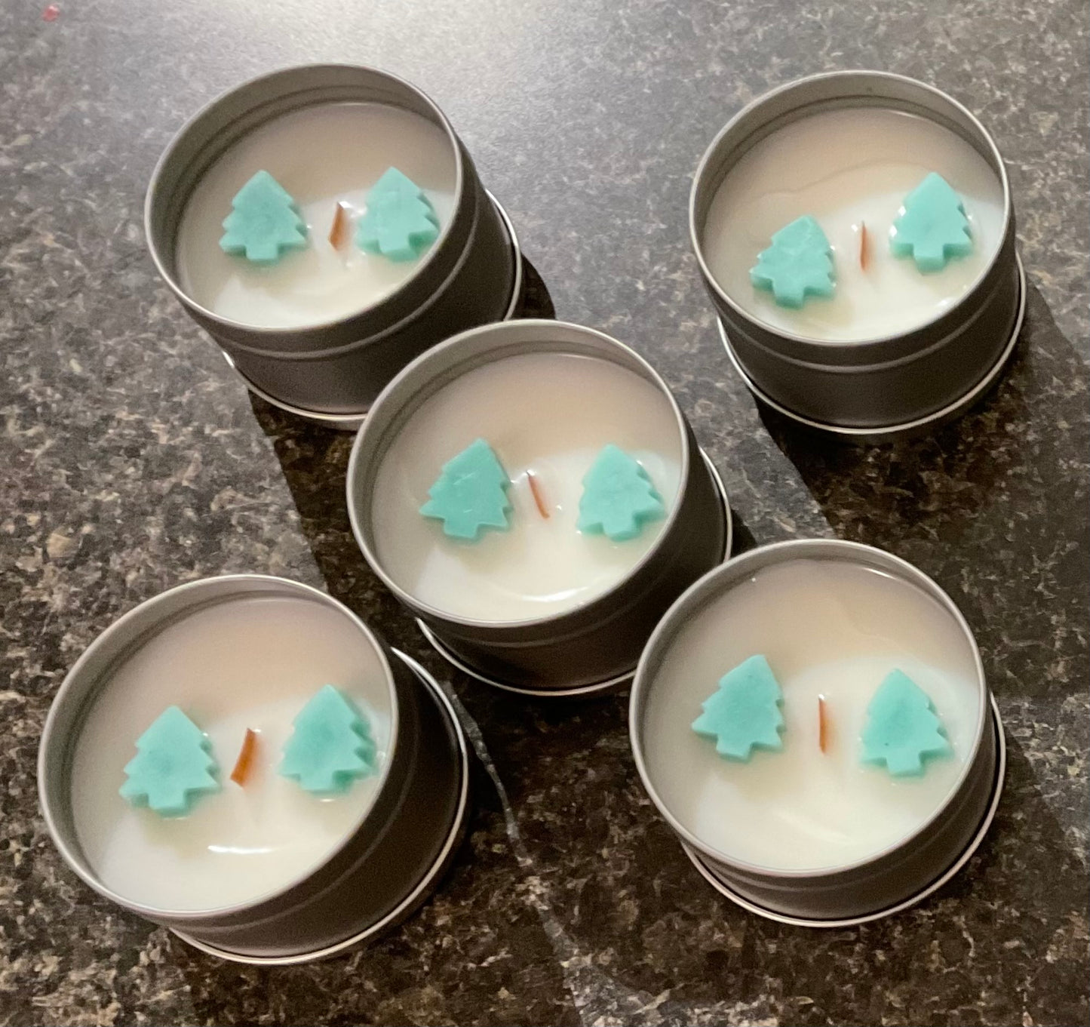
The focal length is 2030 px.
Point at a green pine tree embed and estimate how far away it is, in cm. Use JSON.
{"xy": [170, 765], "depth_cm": 45.6}
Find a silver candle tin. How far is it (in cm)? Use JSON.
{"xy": [355, 865], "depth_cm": 42.3}
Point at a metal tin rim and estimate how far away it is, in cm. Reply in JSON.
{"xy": [90, 656], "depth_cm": 45.7}
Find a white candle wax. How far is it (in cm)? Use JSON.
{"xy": [810, 664], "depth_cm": 44.5}
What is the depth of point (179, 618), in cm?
47.3
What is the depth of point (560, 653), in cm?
44.3
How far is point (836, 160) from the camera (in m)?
0.486
